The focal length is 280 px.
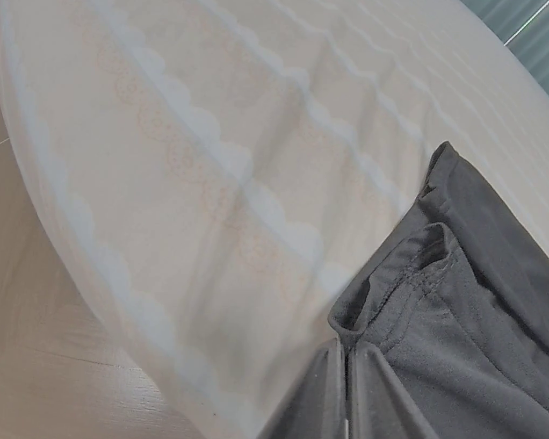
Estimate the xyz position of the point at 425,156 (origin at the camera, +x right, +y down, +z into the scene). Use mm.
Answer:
(123, -52, 203)

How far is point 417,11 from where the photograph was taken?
424 mm

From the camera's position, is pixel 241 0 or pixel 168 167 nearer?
pixel 168 167

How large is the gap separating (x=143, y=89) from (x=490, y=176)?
1.032 ft

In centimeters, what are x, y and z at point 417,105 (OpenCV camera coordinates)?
(13.7, -11.4, 23.6)

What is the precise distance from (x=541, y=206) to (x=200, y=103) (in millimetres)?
400

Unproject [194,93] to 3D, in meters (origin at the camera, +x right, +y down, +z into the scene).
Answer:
(-0.049, -0.071, 0.154)

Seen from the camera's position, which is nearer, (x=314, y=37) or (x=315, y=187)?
(x=315, y=187)

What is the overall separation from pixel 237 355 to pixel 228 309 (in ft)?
0.062

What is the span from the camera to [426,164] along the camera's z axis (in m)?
0.199

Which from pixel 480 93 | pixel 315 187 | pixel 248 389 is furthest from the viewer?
pixel 480 93

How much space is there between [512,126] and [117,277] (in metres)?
0.523

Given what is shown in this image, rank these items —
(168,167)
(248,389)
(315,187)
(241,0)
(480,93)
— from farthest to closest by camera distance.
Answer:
(480,93)
(241,0)
(315,187)
(168,167)
(248,389)

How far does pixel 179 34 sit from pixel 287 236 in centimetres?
15.8

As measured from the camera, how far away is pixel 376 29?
0.942 ft

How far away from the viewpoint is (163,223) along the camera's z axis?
0.402 feet

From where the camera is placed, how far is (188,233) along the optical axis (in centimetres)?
12.4

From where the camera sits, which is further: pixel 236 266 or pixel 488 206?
pixel 488 206

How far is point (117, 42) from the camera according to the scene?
15.3cm

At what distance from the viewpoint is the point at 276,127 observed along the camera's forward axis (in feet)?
0.531

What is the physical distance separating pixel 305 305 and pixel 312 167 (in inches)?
3.08

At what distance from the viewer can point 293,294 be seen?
126 mm

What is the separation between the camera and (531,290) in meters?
0.152
